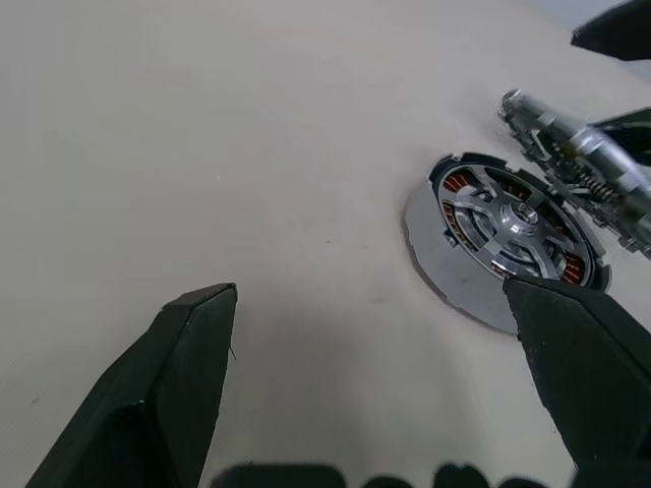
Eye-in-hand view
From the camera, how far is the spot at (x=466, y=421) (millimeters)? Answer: The camera is 134 millimeters from the spot at (x=466, y=421).
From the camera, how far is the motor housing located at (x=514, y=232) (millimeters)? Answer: The camera is 175 millimeters from the motor housing located at (x=514, y=232).
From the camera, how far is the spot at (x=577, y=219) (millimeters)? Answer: The camera is 192 millimeters from the spot at (x=577, y=219).
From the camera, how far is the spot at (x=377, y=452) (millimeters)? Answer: The camera is 117 millimeters from the spot at (x=377, y=452).
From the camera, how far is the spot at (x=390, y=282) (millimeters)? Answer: The camera is 160 millimeters from the spot at (x=390, y=282).
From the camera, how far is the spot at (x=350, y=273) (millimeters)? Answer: The camera is 154 millimeters from the spot at (x=350, y=273).
